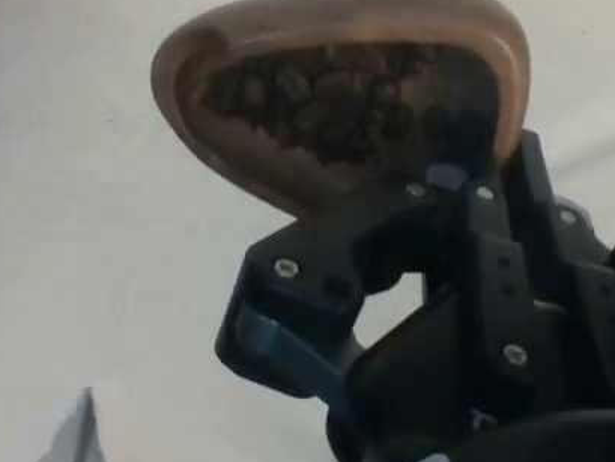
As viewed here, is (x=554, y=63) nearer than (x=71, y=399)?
Yes

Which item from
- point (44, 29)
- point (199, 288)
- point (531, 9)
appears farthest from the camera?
point (199, 288)

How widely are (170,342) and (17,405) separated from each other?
10.5 centimetres

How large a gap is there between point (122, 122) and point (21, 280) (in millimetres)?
118

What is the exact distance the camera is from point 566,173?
0.610m

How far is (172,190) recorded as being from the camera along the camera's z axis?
515mm

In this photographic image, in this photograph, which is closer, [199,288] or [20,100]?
[20,100]

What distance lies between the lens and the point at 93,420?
0.633 meters

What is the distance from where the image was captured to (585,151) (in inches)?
23.62

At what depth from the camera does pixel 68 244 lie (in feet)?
1.706

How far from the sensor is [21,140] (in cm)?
46.6

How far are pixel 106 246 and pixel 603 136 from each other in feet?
1.058

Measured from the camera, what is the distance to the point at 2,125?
45.7cm

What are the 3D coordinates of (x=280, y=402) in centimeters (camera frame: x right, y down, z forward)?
(-2.1, 13.1, 69.3)

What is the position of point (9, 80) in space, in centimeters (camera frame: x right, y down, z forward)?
(-13.7, -6.9, 44.2)

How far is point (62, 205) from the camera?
50.0 cm

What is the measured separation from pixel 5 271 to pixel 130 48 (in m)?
0.154

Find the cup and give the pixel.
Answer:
(337,82)
